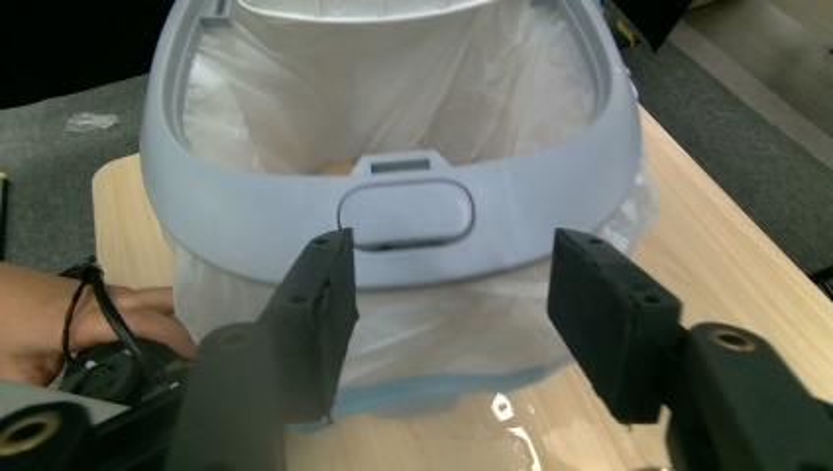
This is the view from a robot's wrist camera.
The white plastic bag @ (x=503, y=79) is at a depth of 267 millimeters.
